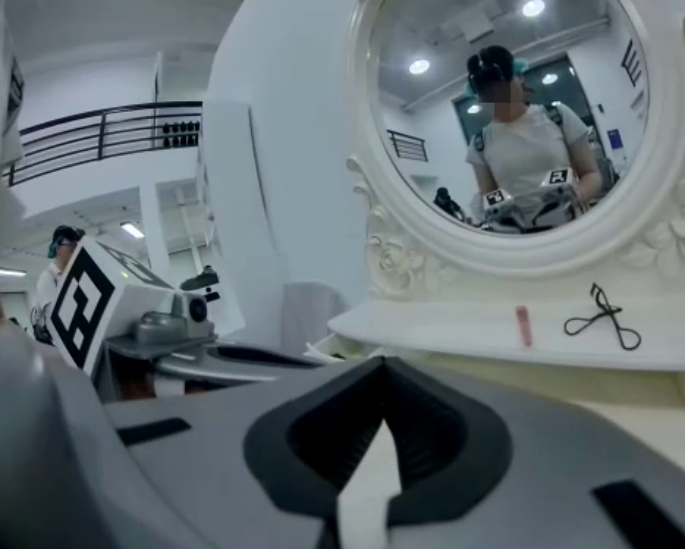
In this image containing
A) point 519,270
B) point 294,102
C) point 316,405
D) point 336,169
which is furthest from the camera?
point 294,102

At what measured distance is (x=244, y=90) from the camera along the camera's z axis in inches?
41.41

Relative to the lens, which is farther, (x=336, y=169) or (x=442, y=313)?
(x=336, y=169)

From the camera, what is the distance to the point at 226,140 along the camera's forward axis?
97.0cm

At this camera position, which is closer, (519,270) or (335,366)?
(335,366)

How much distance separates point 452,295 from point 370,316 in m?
0.159

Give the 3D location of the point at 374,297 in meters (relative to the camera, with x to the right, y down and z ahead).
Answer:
(0.073, 0.053, 0.504)

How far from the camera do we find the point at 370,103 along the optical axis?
0.367 metres

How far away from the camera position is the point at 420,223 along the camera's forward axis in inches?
13.22

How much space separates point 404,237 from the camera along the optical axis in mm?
386

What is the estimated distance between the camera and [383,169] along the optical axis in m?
0.369

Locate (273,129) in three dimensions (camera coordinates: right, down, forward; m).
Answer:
(-0.314, -0.593, 0.821)

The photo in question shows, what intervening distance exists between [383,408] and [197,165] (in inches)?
80.09

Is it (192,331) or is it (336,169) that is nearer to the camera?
(192,331)

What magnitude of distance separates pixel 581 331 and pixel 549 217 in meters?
0.151

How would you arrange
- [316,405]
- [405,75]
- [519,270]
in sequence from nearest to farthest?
[316,405] → [519,270] → [405,75]

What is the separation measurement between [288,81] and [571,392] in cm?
108.8

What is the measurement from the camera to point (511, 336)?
0.667 ft

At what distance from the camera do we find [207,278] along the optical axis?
6.982 ft

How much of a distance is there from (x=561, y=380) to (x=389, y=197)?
0.388m

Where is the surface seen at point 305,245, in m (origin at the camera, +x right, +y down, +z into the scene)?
(-0.136, -0.103, 0.817)

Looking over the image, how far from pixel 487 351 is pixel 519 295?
0.112 metres

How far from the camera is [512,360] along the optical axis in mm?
182
